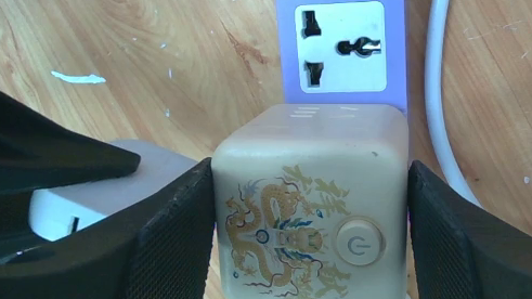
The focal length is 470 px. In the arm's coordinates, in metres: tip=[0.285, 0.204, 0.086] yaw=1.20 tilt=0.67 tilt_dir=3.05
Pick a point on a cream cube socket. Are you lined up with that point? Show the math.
Cream cube socket: at (311, 177)
Going straight down, the gripper lands at: (314, 170)
Gap right in the image ~ 0.004 m
Gap up in the image ~ 0.006 m
Image right, in the arm's axes = (cos(yaw), sin(yaw)) = (cos(1.20), sin(1.20)) = (0.362, 0.932)
Image up, in the arm's axes = (-sin(yaw), cos(yaw)) = (-0.932, 0.362)
Move = gap right * image right + gap up * image up = 0.004 * (0.362, 0.932) + 0.006 * (-0.932, 0.362) = (-0.004, 0.006) m
Goal = tip + move = (0.285, 0.204) + (-0.004, 0.006) = (0.281, 0.210) m
Distance to move = sqrt((-0.004)**2 + 0.006**2) = 0.007 m
Lined up (within 0.02 m)? 0.007 < 0.02, so yes
